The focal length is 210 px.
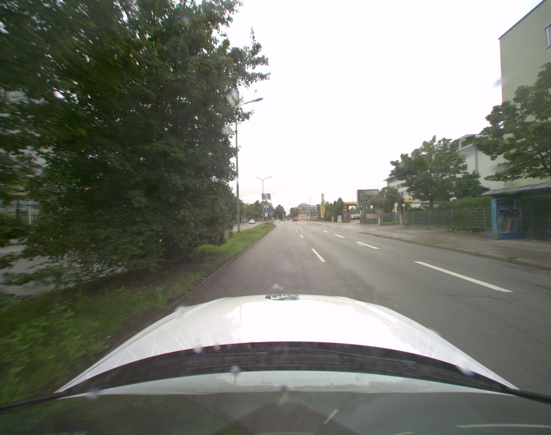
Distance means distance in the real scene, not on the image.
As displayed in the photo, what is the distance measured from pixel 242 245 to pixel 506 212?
13797 millimetres

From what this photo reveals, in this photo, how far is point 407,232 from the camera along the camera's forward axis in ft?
57.4

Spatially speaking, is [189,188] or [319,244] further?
[319,244]

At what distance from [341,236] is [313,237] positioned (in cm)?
254

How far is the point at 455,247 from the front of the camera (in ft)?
31.8

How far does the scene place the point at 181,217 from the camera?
460 cm

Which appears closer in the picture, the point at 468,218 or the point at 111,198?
the point at 111,198

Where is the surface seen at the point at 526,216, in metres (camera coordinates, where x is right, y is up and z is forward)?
(12.97, -0.04, 10.84)

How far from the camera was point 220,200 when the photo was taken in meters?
5.74

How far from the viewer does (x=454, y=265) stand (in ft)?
21.5

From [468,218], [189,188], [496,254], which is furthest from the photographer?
[468,218]

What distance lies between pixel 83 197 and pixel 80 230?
642 mm

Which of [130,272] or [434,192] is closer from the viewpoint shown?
[130,272]

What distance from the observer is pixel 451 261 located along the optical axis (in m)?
7.05

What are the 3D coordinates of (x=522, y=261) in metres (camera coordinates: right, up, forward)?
(7.96, -1.48, 6.76)

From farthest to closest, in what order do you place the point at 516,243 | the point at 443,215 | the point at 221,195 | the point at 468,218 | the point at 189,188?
the point at 443,215 → the point at 468,218 → the point at 516,243 → the point at 221,195 → the point at 189,188

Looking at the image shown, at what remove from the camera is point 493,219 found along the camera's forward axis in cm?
1093

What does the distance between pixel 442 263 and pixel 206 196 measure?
7.78 meters

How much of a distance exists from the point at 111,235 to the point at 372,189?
38.6 metres

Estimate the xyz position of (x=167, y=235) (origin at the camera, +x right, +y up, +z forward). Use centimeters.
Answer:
(-278, -47, 514)

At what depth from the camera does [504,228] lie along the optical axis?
10776 mm

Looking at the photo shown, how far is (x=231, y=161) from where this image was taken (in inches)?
260

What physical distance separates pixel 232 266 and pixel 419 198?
20.6 meters
